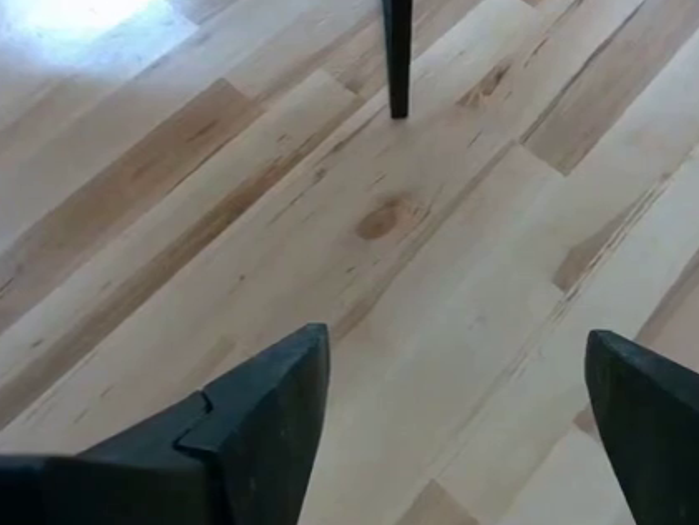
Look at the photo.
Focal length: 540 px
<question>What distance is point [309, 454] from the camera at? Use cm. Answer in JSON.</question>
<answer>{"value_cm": 9.6}</answer>
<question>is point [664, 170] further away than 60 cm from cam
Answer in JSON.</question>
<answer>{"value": false}</answer>
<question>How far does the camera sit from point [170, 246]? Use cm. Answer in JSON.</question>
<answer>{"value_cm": 33.1}</answer>
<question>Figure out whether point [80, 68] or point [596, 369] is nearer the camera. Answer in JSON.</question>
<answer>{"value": "point [596, 369]"}</answer>
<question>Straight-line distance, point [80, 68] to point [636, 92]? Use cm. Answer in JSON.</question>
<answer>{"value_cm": 37.9}</answer>
